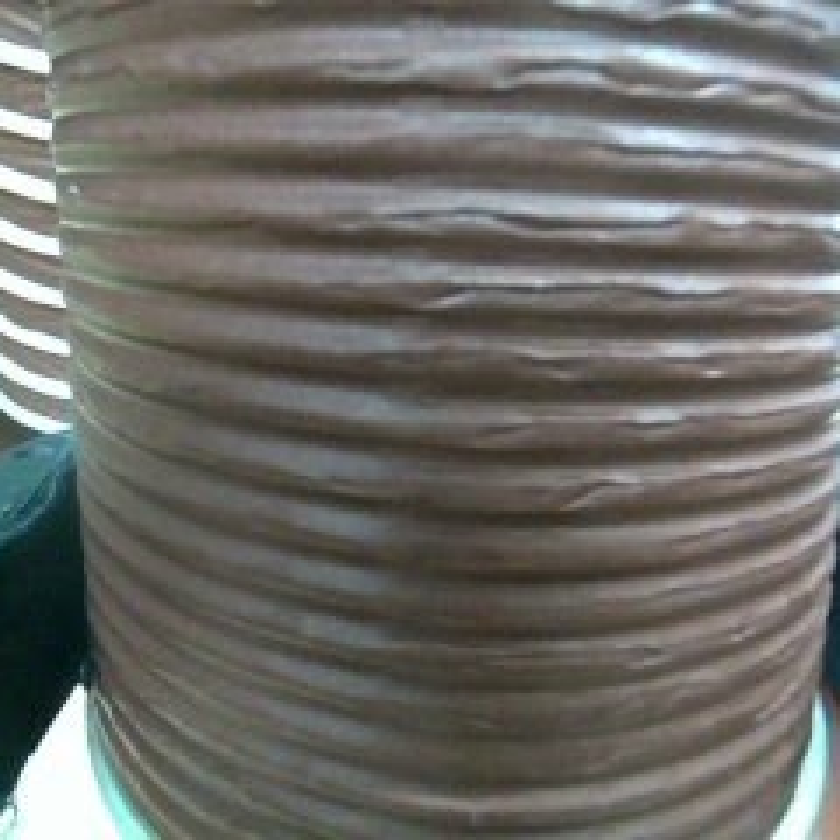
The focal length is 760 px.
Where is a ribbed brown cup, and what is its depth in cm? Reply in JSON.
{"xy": [460, 404], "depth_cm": 5.0}
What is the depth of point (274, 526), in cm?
5.4
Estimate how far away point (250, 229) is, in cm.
5.0
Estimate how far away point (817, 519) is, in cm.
6.2
